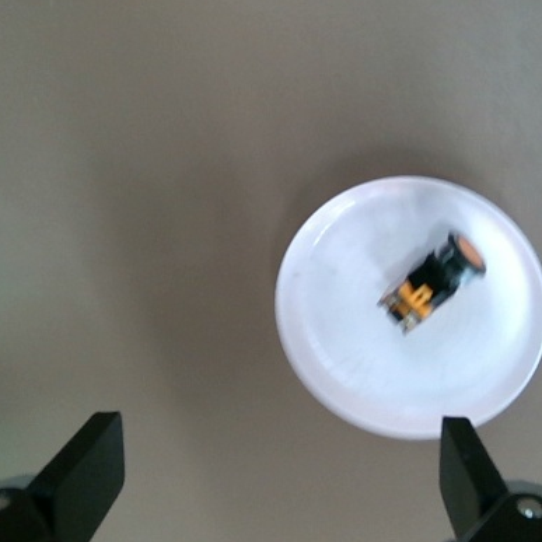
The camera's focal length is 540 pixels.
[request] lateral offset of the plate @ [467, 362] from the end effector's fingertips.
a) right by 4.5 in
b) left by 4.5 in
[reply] a
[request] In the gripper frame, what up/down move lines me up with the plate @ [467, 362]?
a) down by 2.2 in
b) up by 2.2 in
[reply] a
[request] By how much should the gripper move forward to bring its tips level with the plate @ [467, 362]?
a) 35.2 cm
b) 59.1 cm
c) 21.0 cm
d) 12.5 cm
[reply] c
